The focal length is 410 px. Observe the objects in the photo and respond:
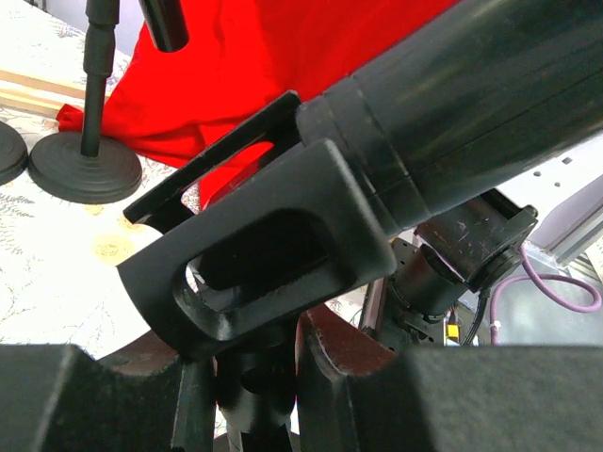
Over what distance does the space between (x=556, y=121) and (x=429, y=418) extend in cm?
5.3

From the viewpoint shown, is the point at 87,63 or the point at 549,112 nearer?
the point at 549,112

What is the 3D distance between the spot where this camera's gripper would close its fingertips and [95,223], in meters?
0.277

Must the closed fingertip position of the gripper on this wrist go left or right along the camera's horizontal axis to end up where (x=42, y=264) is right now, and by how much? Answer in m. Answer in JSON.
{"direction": "left", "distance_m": 0.193}

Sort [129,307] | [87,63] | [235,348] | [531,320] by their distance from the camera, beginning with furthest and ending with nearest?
[531,320] > [87,63] > [129,307] > [235,348]

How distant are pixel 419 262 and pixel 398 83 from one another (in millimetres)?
364

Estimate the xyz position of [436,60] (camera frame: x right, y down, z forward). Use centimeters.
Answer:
(2.1, -2.6, 6.7)

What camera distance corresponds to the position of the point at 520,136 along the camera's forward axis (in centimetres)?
6.6

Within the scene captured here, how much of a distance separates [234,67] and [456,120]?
46.2cm

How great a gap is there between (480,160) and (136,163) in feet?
1.377

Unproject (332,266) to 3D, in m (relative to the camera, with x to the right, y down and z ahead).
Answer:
(0.005, 0.007, 0.074)

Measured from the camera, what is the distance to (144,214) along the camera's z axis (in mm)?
85

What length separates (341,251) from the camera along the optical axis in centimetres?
7.1

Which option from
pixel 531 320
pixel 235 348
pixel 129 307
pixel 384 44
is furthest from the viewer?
pixel 531 320

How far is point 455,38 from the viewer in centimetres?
6.6

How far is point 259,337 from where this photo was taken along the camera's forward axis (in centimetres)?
9.3

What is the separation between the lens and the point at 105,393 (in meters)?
0.038

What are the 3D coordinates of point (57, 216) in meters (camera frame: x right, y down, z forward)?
(-0.222, -0.009, 0.348)

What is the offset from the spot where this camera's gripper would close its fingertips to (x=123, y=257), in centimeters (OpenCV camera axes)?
(-14.2, 0.8, 19.9)

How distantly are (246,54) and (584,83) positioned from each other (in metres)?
0.473

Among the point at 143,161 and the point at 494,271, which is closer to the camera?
the point at 494,271

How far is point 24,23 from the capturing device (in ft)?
1.953

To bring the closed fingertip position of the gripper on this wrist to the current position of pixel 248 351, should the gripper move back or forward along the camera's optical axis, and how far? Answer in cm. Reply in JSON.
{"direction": "back", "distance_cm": 5.5}

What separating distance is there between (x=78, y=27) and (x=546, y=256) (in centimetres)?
91.2

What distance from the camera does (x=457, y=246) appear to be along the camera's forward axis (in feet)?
1.187

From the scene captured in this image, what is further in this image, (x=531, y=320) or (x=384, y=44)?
(x=531, y=320)

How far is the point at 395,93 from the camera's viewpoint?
6.8cm
